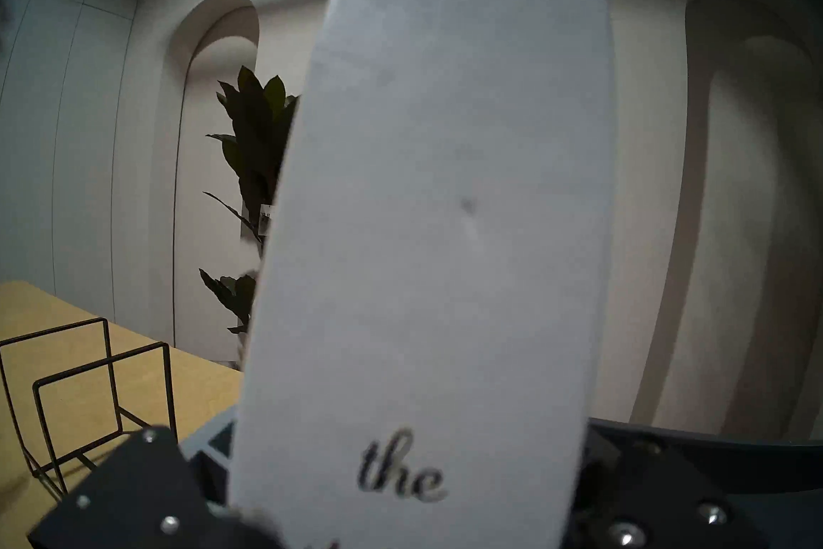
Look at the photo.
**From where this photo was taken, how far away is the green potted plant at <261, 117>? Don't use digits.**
one hundred nineteen centimetres

